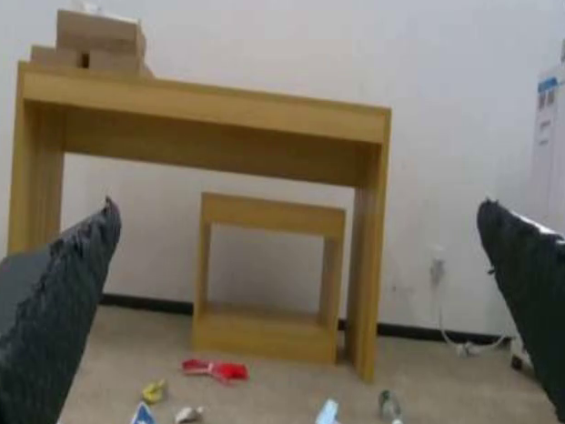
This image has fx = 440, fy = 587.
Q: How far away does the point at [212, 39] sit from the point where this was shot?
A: about 2.16 m
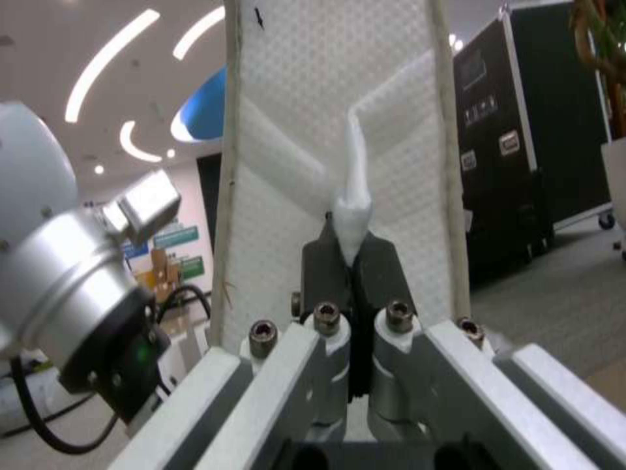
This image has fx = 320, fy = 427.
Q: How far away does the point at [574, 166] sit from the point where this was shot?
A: about 2.16 m
